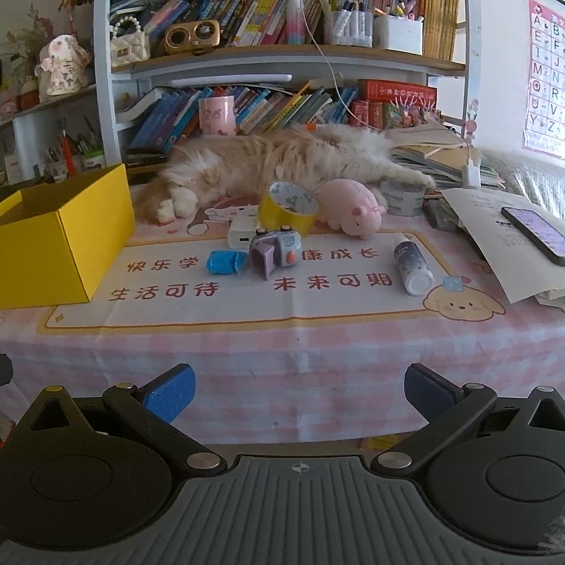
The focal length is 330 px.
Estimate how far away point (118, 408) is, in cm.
6.9
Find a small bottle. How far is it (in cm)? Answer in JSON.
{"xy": [412, 263], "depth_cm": 33.4}
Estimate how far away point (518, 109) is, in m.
0.88
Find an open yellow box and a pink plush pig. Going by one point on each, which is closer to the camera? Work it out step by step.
Open yellow box: at (45, 243), depth ≈ 27.0 cm
Pink plush pig: at (353, 206), depth ≈ 41.3 cm
Comparison: 27.0 < 41.3
Closer: open yellow box
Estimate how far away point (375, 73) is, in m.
0.81
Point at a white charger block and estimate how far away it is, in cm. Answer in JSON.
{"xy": [240, 232], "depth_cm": 41.3}
